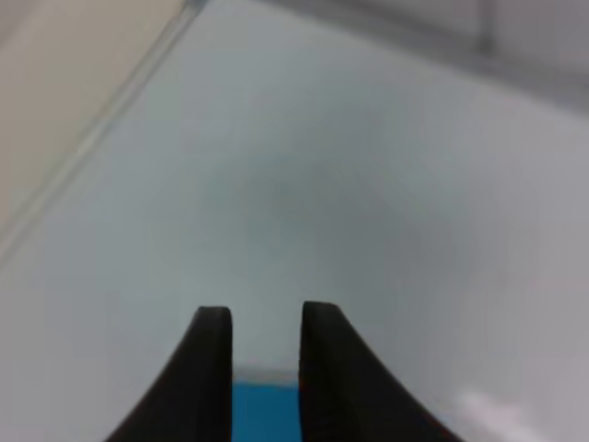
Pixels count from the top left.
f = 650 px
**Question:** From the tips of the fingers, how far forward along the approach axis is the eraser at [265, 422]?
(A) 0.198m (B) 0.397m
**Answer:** (A) 0.198m

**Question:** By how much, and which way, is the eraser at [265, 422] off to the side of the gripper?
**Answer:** 0.012m to the right

